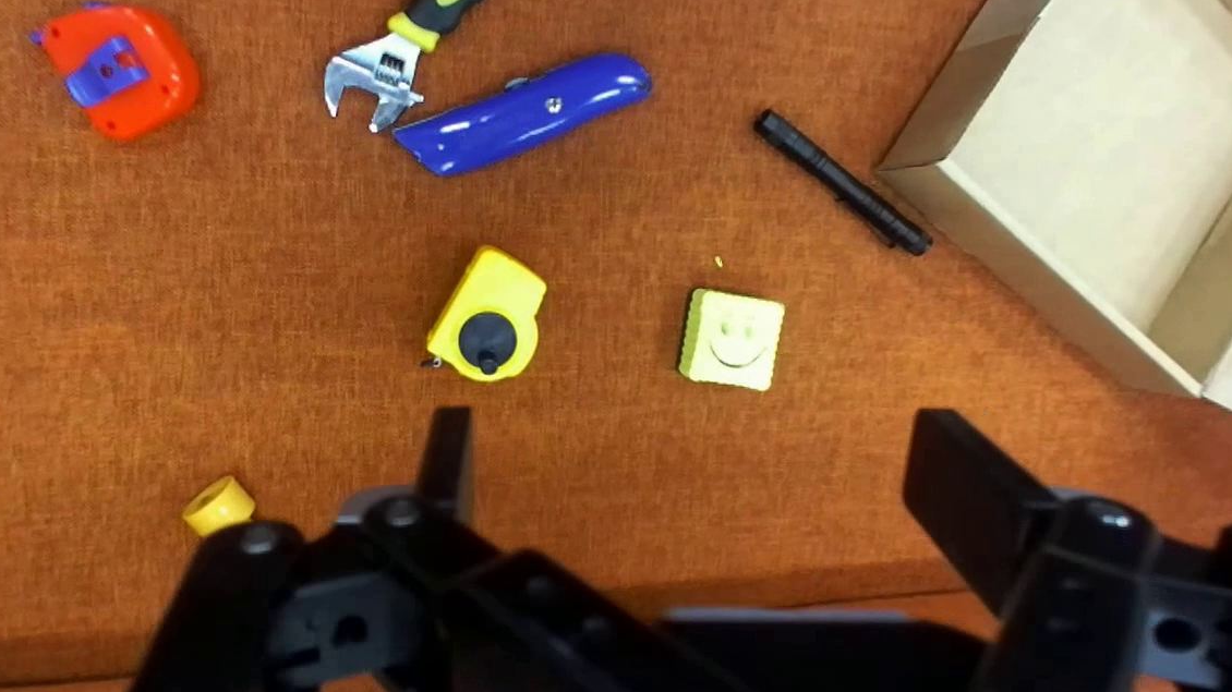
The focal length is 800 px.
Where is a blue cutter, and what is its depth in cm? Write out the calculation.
Position in the image: (526, 114)
Edge pixels: (416, 158), (644, 69)
Apparent span = sqrt((644 - 416)**2 + (158 - 69)**2) = 245 px
True span ~ 12.9 cm
Distance = focal length * true span / apparent span = 800 * 12.9 / 245 = 42.1 cm
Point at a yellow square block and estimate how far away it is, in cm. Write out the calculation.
Position in the image: (733, 339)
Edge pixels: (684, 332), (777, 348)
Apparent span = sqrt((777 - 684)**2 + (348 - 332)**2) = 94 px
True span ~ 5.4 cm
Distance = focal length * true span / apparent span = 800 * 5.4 / 94 = 46.0 cm
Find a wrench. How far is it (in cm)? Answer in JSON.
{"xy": [411, 37], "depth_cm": 39.5}
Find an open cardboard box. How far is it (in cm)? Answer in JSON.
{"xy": [1019, 229], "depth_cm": 43.3}
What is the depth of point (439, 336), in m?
0.401
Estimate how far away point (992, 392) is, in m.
0.510
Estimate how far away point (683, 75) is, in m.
0.443
